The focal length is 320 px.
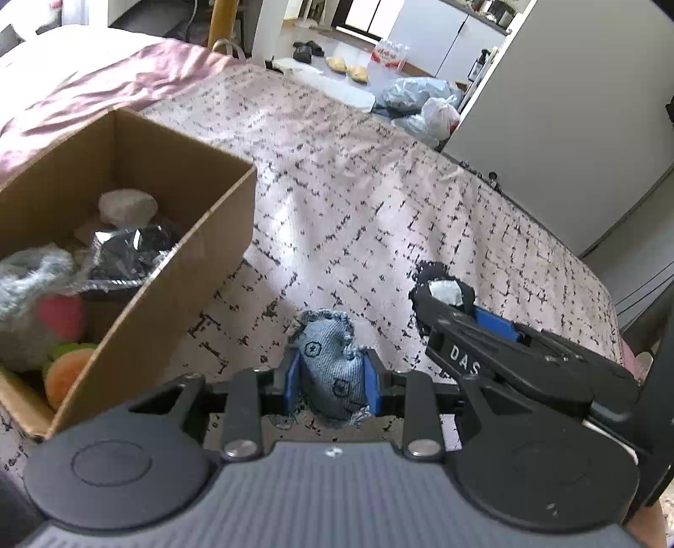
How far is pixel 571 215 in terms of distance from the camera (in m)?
1.133

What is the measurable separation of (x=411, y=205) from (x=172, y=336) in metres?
0.296

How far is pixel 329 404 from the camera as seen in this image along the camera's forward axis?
0.418 ft

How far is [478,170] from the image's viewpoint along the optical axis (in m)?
1.250

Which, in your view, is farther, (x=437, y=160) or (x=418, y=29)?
(x=418, y=29)

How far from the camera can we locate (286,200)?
0.301 metres

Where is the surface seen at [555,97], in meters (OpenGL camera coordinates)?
(0.877, 0.725, -0.836)

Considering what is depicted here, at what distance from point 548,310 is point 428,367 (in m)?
0.227

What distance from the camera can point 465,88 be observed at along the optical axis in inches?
54.50

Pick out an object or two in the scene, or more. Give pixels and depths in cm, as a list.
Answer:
- black pouch (442, 286): 21.1 cm
- small blue denim pouch (330, 366): 13.2 cm
- patterned bedspread (378, 202): 34.6 cm
- grey wall (568, 106): 82.7 cm
- open cardboard box (202, 253): 16.3 cm

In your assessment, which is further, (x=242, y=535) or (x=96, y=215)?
(x=96, y=215)

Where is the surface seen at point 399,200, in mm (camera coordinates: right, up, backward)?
(79, 97, -358)

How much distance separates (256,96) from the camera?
0.409 meters

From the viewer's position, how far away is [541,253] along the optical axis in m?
0.392

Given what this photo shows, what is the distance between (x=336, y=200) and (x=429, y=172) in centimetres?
17.6

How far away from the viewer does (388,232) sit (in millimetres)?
327

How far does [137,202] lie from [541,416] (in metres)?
0.266

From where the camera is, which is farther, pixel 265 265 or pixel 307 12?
pixel 307 12
